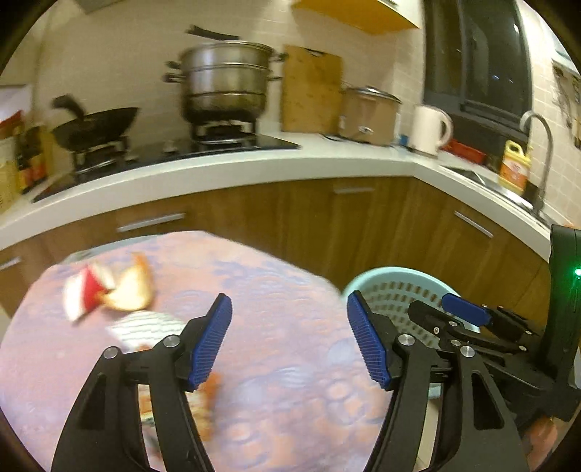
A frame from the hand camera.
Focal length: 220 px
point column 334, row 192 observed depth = 55.3 cm.
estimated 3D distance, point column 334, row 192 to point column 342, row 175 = 4.9 cm.
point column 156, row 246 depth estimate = 32.1 cm.
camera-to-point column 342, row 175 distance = 52.4 cm.
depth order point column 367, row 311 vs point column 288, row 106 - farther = Point column 288, row 106.
